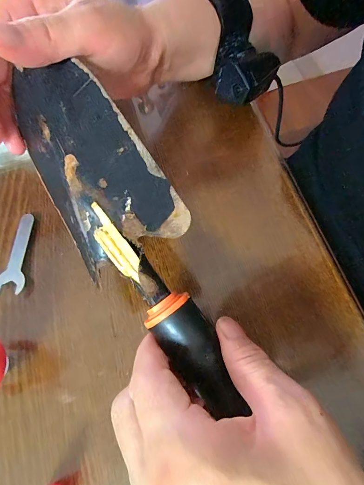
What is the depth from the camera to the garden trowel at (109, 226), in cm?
16.6
